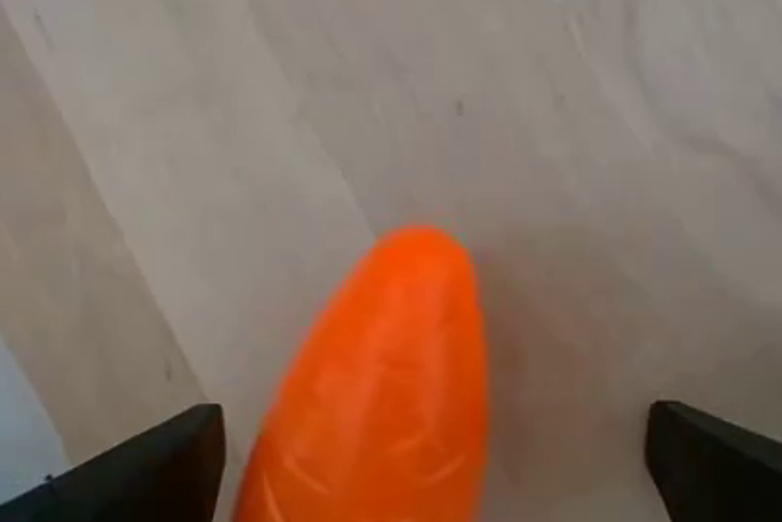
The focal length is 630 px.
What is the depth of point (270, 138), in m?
0.12
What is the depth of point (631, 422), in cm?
10.8
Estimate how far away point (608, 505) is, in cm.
11.0
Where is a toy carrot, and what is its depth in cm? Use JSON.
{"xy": [361, 476], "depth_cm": 8.8}
